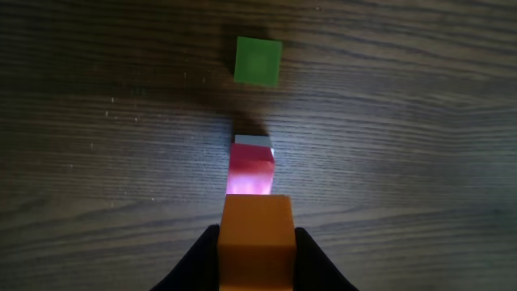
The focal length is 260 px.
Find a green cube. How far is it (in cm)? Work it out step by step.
Pixel: (258, 60)
Endpoints: (254, 84), (260, 39)
Size in the image = √((260 − 254)² + (84 − 39)²) = 45 px
Real size ≈ 2.5 cm
Depth = focal length × real size / size in the image = 260 × 2.5 / 45 = 14.4 cm
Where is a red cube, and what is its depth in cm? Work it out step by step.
Pixel: (252, 171)
Endpoints: (229, 168), (273, 172)
Size in the image = √((273 − 229)² + (172 − 168)²) = 44 px
Real size ≈ 2.5 cm
Depth = focal length × real size / size in the image = 260 × 2.5 / 44 = 14.8 cm
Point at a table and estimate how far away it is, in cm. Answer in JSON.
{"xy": [420, 121], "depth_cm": 19.8}
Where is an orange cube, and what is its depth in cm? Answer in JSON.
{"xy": [257, 217], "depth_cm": 9.2}
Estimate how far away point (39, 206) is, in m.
0.203
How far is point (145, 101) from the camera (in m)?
0.182
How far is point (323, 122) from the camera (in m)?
0.194
